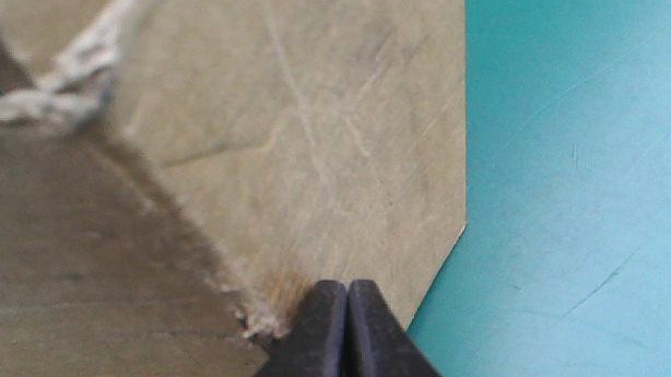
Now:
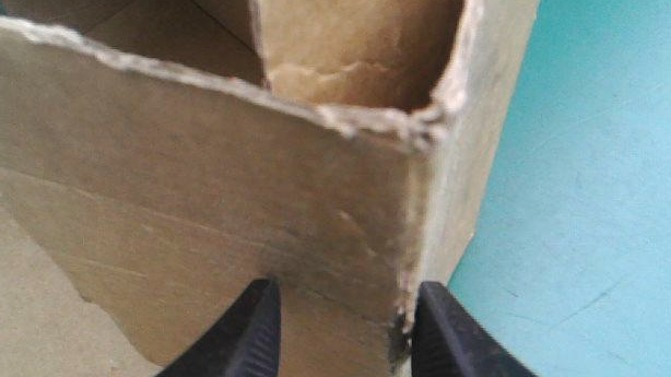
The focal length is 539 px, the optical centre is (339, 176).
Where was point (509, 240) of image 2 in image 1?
[505, 229]
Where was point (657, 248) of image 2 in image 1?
[669, 215]
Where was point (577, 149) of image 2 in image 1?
[569, 119]
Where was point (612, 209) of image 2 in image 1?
[614, 179]
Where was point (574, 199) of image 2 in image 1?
[571, 174]
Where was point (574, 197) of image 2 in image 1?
[570, 172]
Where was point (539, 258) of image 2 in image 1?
[539, 244]
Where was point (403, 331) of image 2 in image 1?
moved
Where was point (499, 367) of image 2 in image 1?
on the gripper
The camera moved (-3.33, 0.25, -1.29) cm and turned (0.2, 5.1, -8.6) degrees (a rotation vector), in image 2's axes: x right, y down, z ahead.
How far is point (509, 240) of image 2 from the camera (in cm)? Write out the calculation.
Match in image 1: (505, 229)
Lens distortion: small
Corrected for the turn = (505, 229) rotated by (-0.2, -5.1, 8.6) degrees = (444, 250)
Shift in x = 444 - 509 = -65 px
Pixels from centre = 444 - 339 = 105 px
Depth = (focal length * move right - pixels from centre * move ahead) / shift = (539 * (-3.33) - 105 * (-1.29)) / (-65) = (-1794.87 - (-135.45)) / (-65) = -1659.42 / (-65) = 25.5 cm
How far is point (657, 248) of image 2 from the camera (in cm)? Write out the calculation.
Match in image 1: (669, 215)
Lens distortion: small
Corrected for the turn = (669, 215) rotated by (-0.2, -5.1, 8.6) degrees = (598, 258)
Shift in x = 598 - 657 = -59 px
Pixels from centre = 598 - 339 = 259 px
Depth = (focal length * move right - pixels from centre * move ahead) / shift = (539 * (-3.33) - 259 * (-1.29)) / (-59) = (-1794.87 - (-334.11)) / (-59) = -1460.76 / (-59) = 24.8 cm
